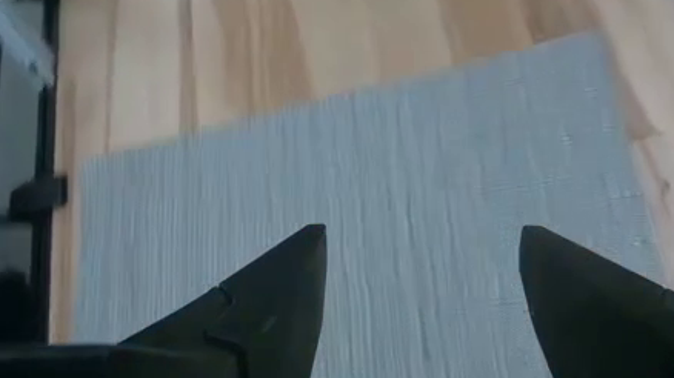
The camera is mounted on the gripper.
Distance of point (299,343) from the lens, in inches? Answer in JSON.
Answer: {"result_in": 3.3}
is point (42,171) further away than 40 in from cam
Answer in JSON.
Answer: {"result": false}
how far away is point (79,180) from the camera in this shot
Use inches. Answer in JSON.
Answer: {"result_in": 15.4}
Compare the depth of point (119,152) and point (299,117). Which is farther? Answer in JSON.
Answer: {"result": "point (119,152)"}
what is distance of point (490,57) to the camera
Use inches. Answer in JSON.
Answer: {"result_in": 10.4}
what depth is point (240,129) at
Use inches. Answer in JSON.
Answer: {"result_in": 13.0}
